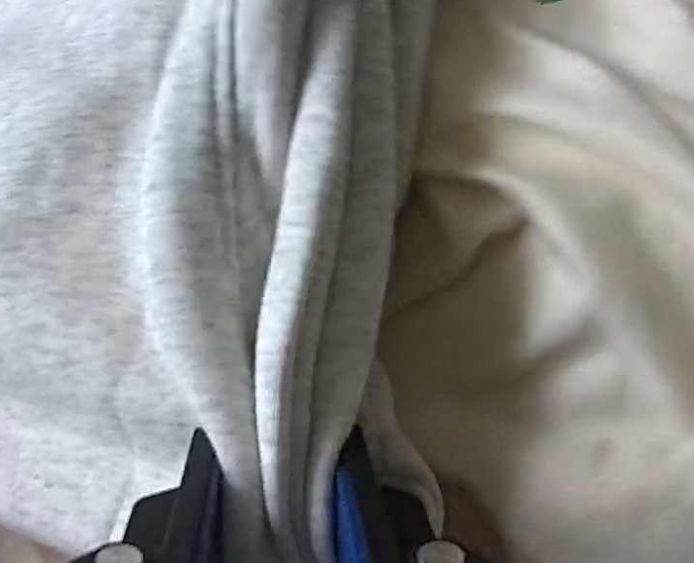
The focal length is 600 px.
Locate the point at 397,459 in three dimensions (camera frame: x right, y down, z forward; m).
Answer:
(0.011, 0.036, 0.119)

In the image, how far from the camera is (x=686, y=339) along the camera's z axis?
0.12m

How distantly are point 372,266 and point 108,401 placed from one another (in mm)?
72

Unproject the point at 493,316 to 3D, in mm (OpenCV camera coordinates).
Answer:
(34, 8, 136)

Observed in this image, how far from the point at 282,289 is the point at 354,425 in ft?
0.10

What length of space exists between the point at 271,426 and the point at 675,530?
9.3 centimetres

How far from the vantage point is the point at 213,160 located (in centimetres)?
11.9

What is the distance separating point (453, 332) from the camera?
0.459 ft

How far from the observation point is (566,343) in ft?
0.42

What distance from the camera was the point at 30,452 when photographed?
0.14m

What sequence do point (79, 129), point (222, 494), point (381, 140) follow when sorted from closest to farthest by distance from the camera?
point (222, 494) < point (381, 140) < point (79, 129)

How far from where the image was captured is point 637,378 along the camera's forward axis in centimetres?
12.0

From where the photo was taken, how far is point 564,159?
13.1 centimetres

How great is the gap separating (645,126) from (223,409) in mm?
109

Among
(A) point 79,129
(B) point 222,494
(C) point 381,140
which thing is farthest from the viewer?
(A) point 79,129

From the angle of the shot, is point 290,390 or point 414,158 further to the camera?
point 414,158

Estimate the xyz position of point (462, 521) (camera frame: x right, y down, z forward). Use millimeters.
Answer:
(29, 57, 134)

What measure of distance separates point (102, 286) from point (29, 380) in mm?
34

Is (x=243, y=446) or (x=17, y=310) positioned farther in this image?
(x=17, y=310)

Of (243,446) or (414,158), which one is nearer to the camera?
(243,446)

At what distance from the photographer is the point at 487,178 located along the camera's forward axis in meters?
0.13

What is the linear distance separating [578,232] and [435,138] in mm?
42

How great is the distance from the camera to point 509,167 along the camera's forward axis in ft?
0.44
